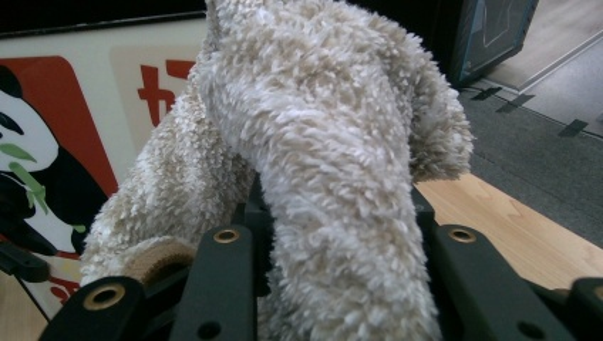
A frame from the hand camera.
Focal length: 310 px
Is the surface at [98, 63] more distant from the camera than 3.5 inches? Yep
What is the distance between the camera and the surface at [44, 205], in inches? 8.3
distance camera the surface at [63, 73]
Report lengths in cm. 15.5
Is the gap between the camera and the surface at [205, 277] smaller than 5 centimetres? Nope
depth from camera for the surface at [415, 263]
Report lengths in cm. 6.7
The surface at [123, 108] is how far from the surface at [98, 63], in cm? 2.3
